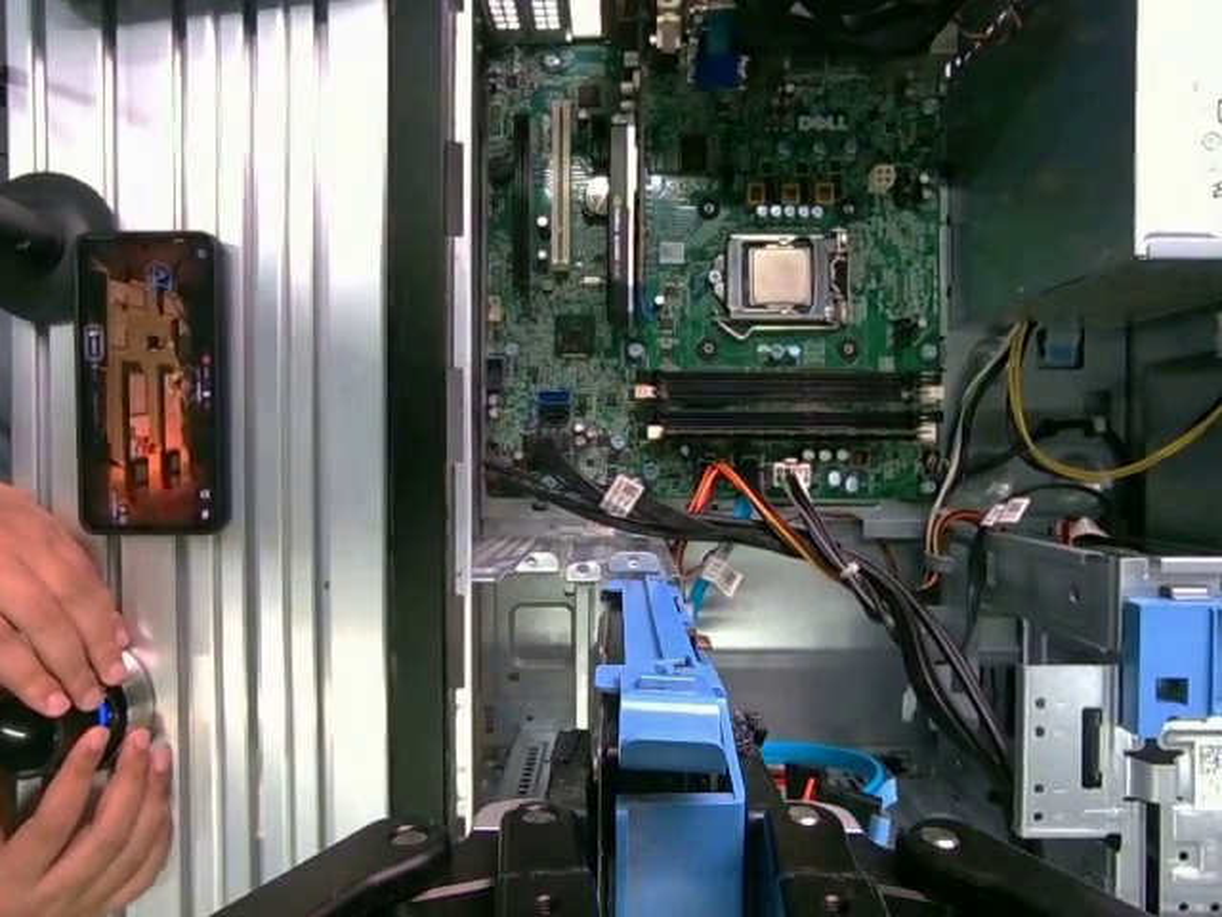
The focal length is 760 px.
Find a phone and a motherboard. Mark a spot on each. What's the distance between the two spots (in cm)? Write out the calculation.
Phone: at (149, 316), depth ~ 41.0 cm
Motherboard: at (715, 230), depth ~ 40.3 cm
Difference across the image ~ 31.1 cm
Depth difference = 41.0 - 40.3 = 0.7 cm
Straight-line distance = sqrt(difference across the image**2 + depth difference**2) = sqrt(31.1**2 + 0.7**2) = 31.1 cm
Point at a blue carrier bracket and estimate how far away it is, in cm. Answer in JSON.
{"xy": [680, 841], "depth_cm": 11.5}
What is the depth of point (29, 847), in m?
0.365
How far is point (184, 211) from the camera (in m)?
0.421
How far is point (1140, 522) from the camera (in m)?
0.399
